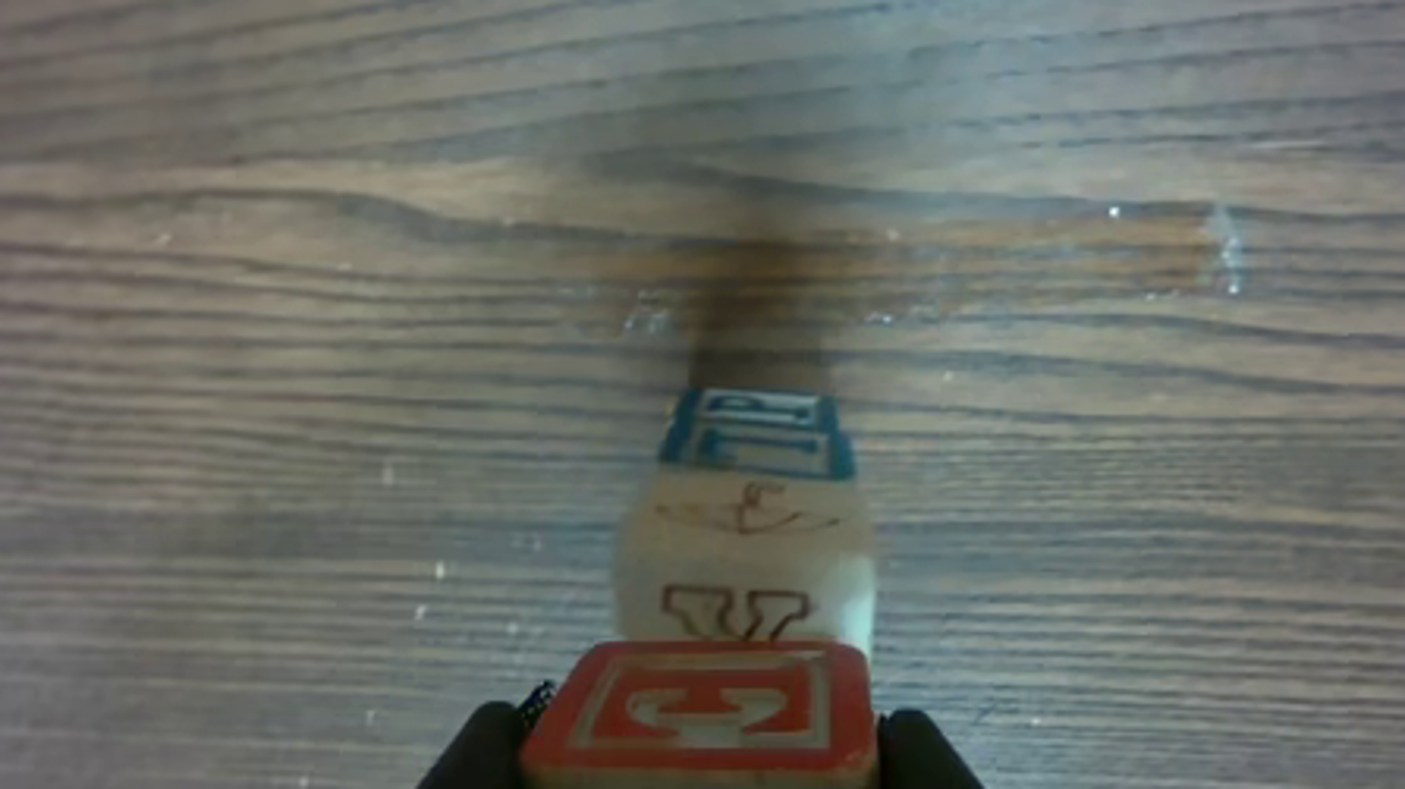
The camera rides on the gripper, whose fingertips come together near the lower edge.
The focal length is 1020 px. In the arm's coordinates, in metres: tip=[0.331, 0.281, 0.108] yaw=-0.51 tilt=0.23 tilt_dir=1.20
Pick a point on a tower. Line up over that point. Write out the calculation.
Tower: pixel (752, 510)
Going straight down, the gripper lands at: (733, 766)
Error right in the image: about 0.001 m
Error up in the image: about 0.013 m
Image right, in the arm's axes = (cos(yaw), sin(yaw)) = (cos(-0.51), sin(-0.51)) = (0.873, -0.488)
Image up, in the arm's axes = (-sin(yaw), cos(yaw)) = (0.488, 0.873)
Move = error right * image right + error up * image up = 0.001 * (0.873, -0.488) + 0.013 * (0.488, 0.873) = (0.007, 0.011) m
Target = tip + move = (0.331, 0.281) + (0.007, 0.011) = (0.338, 0.292) m
Length of the move = sqrt(0.007^2 + 0.011^2) = 0.013 m
Lined up before moving (within 0.02 m)? 0.013 < 0.02, so yes
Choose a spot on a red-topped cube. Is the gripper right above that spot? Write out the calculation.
Red-topped cube: pixel (696, 705)
Going straight down, the gripper lands at: (733, 766)
Error right in the image: about -0.003 m
Error up in the image: about 0.009 m
Image right, in the arm's axes = (cos(yaw), sin(yaw)) = (cos(-0.51), sin(-0.51)) = (0.873, -0.488)
Image up, in the arm's axes = (-sin(yaw), cos(yaw)) = (0.488, 0.873)
Move = error right * image right + error up * image up = -0.003 * (0.873, -0.488) + 0.009 * (0.488, 0.873) = (0.002, 0.009) m
Target = tip + move = (0.331, 0.281) + (0.002, 0.009) = (0.333, 0.290) m
Length of the move = sqrt(0.002^2 + 0.009^2) = 0.009 m
Lined up (within 0.02 m)? 0.009 < 0.02, so yes
